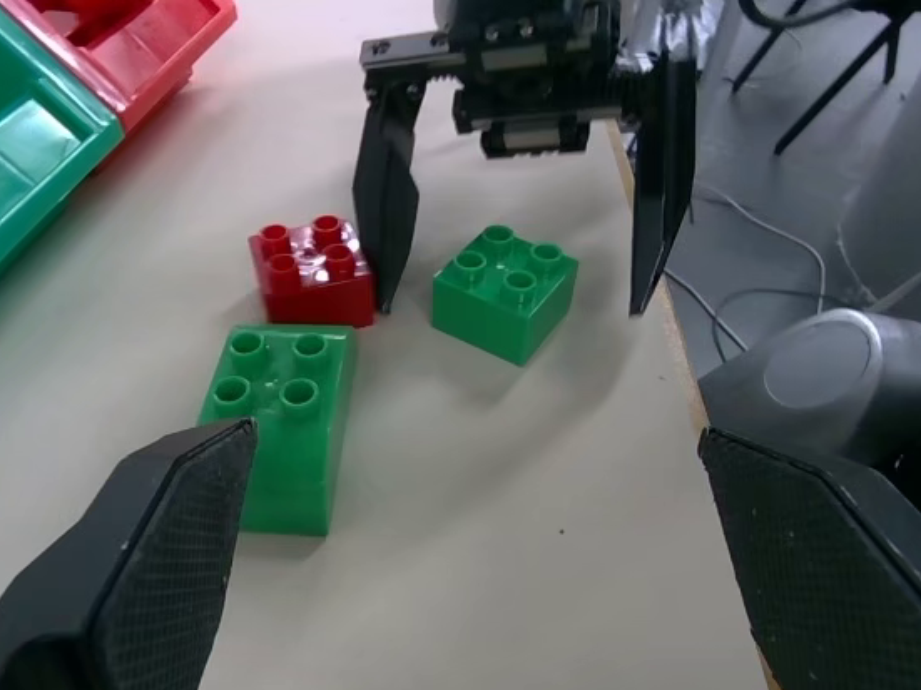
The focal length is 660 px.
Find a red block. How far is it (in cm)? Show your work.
Location: (316, 276)
Edges: (259, 285), (368, 267)
Size in the image = √((368 − 259)² + (285 − 267)²) = 110 px
True size ≈ 3.2 cm
Depth = focal length × true size ÷ size in the image = 660 × 3.2 ÷ 110 = 19.2 cm
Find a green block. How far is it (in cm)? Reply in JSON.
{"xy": [502, 296], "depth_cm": 18.4}
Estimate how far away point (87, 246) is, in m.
0.234
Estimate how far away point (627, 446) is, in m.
0.171
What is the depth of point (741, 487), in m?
0.091
